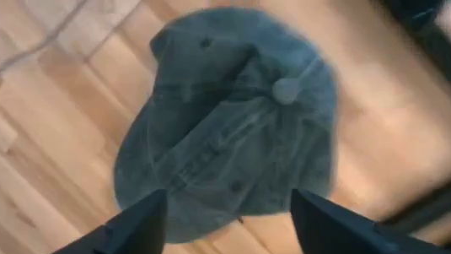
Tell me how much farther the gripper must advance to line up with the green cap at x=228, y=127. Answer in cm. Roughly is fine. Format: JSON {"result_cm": 8}
